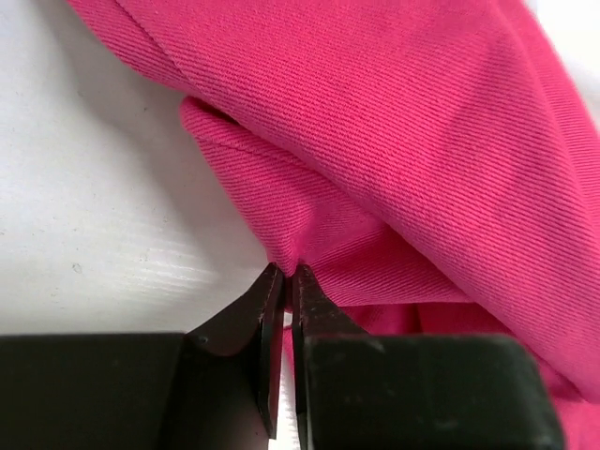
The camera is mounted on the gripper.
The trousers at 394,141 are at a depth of 0.111 m.
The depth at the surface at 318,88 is 0.110 m.
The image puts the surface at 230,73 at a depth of 0.109 m.
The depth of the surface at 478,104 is 0.115 m.
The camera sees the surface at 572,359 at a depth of 0.127 m.
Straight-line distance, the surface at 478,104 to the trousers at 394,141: 0.031 m.
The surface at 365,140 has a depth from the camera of 0.110 m.
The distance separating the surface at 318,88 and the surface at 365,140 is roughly 0.021 m.
